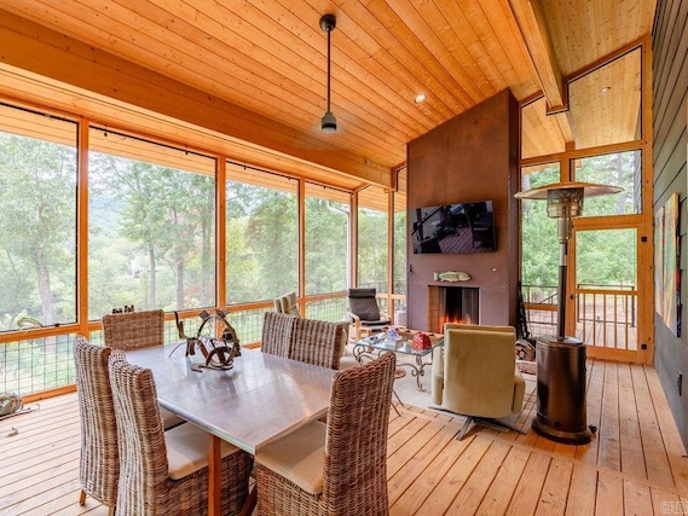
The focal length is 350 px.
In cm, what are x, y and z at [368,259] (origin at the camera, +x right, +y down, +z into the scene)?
(49, 3, 709)

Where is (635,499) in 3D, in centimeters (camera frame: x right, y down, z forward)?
(173, 143, 204)

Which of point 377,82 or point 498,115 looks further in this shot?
point 498,115

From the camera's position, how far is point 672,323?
9.41ft

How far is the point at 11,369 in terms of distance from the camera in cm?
332

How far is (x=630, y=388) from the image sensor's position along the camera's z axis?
3802mm

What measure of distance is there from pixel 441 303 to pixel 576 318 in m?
1.95

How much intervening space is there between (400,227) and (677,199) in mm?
4451

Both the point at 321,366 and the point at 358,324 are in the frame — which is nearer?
the point at 321,366

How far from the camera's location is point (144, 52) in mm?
3073

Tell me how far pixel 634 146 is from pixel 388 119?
338 cm

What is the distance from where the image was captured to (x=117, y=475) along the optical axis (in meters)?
1.81

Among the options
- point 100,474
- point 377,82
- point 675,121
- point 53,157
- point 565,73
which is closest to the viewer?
point 100,474

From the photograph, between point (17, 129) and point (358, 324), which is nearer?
point (17, 129)

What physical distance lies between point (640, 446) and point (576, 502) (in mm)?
1058

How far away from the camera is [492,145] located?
5.19 m

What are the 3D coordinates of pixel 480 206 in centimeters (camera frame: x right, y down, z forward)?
(202, -77, 513)

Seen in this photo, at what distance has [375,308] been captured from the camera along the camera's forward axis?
6.06m

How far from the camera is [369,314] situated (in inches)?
234

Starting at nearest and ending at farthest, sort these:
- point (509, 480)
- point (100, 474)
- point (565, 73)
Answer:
point (100, 474), point (509, 480), point (565, 73)

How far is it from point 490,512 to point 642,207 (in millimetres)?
4683

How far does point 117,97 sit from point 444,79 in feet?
12.0

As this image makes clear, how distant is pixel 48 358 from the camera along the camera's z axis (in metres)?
3.51
